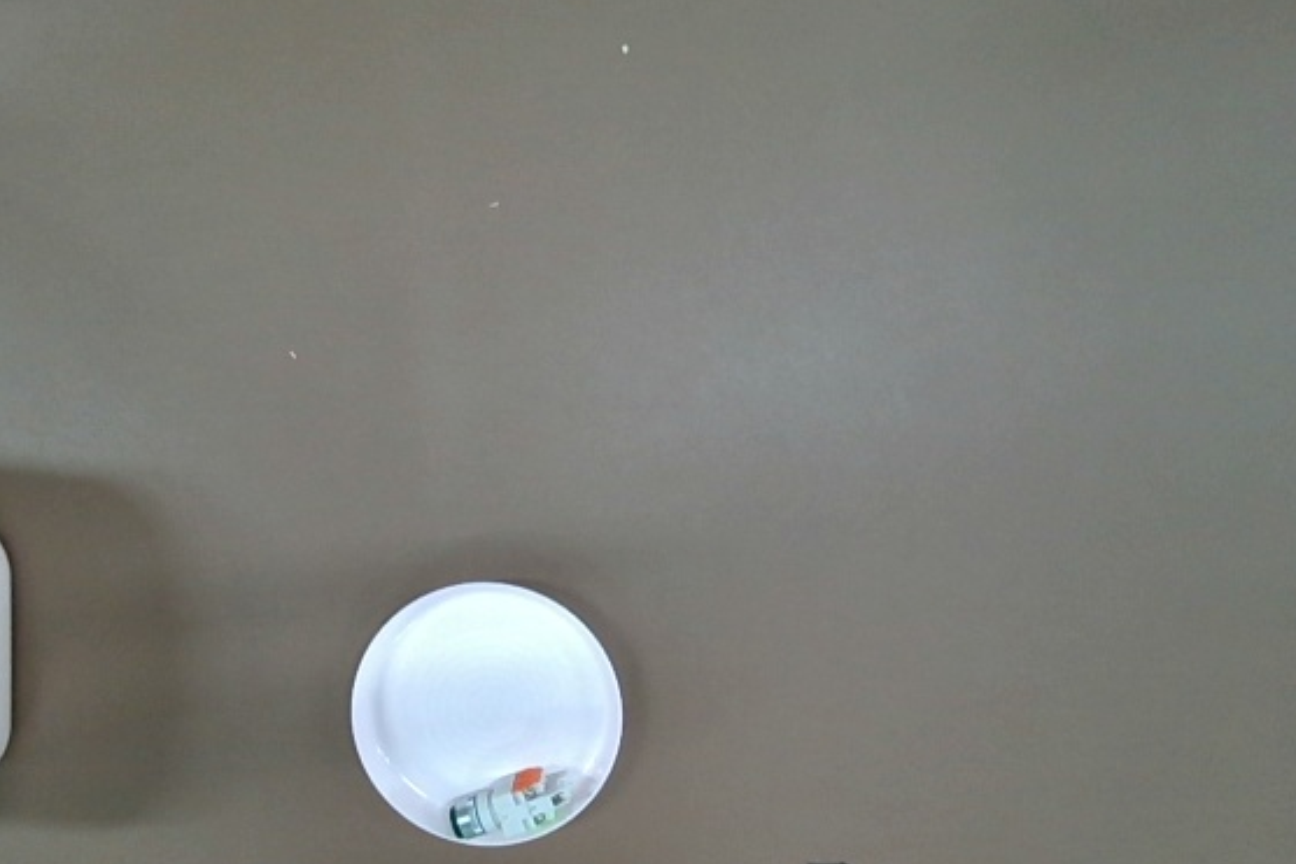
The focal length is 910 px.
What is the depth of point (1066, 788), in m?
0.625
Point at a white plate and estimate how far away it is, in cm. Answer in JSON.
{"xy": [483, 683], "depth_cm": 61.9}
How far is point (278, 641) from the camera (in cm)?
62.6
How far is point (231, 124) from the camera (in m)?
0.585
